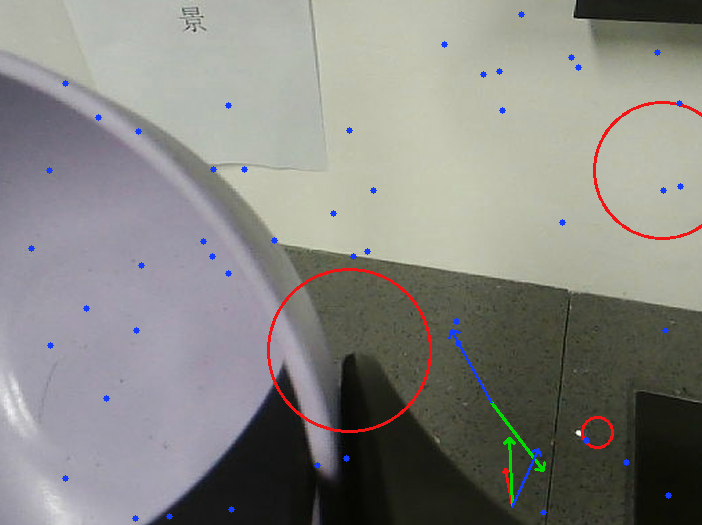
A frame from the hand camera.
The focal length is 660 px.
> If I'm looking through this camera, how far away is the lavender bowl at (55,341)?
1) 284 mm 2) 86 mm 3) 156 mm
3
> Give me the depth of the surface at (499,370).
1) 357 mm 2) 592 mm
2
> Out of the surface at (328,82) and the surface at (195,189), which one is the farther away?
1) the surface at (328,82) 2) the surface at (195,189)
1
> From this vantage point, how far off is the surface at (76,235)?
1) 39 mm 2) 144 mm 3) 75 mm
2
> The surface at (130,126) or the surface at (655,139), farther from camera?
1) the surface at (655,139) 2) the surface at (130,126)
1
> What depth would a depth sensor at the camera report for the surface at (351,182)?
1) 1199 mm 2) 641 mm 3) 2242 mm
2
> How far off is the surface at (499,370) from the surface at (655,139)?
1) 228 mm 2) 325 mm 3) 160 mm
1
